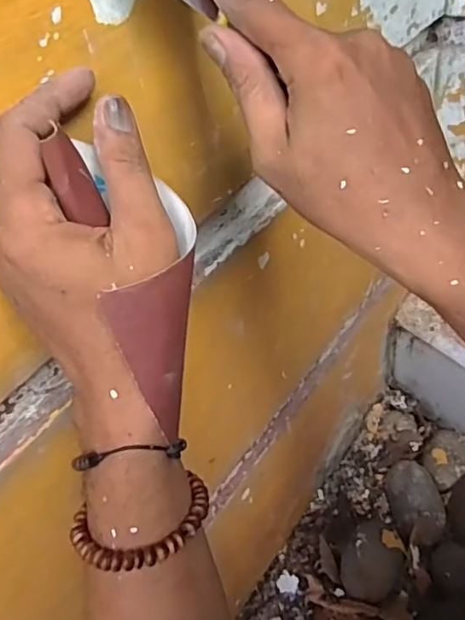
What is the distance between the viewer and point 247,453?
0.658 m

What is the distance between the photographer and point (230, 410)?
564mm

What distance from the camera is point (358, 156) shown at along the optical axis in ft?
0.810

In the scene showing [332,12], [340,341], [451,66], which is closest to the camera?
[332,12]

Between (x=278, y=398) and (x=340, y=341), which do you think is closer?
(x=278, y=398)

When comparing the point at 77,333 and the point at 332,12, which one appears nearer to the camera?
the point at 77,333

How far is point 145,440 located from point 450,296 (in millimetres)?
154

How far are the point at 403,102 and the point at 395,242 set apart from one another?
0.062 meters

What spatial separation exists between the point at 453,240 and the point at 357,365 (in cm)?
58.6

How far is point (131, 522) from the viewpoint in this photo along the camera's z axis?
0.291m

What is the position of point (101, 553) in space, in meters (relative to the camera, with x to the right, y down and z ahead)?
(-0.062, 0.117, 0.294)

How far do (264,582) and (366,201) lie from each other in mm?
739

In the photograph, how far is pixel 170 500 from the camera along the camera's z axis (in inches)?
11.70

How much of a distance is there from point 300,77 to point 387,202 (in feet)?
0.213

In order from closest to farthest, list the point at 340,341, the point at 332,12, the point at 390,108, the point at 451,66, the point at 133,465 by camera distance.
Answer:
the point at 390,108
the point at 133,465
the point at 332,12
the point at 451,66
the point at 340,341

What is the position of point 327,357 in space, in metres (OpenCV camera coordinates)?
(0.119, 0.058, 0.732)

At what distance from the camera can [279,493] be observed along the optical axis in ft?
2.495

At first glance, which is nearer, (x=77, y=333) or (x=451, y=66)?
(x=77, y=333)

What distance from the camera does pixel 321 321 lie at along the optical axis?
0.685 metres

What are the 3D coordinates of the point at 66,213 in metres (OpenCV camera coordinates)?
(-0.073, -0.043, 0.265)

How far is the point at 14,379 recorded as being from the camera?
1.096ft

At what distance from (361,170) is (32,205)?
0.139 m

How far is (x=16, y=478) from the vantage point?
14.43 inches
